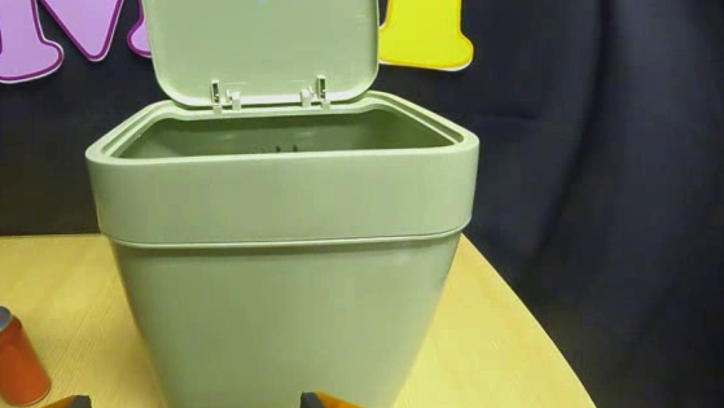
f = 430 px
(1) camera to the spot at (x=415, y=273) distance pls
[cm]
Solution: 12.4 cm
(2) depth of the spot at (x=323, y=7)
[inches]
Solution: 7.1 in
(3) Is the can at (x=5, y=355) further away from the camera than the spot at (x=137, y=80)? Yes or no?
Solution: no
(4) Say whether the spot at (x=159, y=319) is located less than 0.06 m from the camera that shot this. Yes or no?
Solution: no
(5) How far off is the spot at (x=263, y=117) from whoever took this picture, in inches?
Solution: 7.6 in
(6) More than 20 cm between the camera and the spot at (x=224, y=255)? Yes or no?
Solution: no
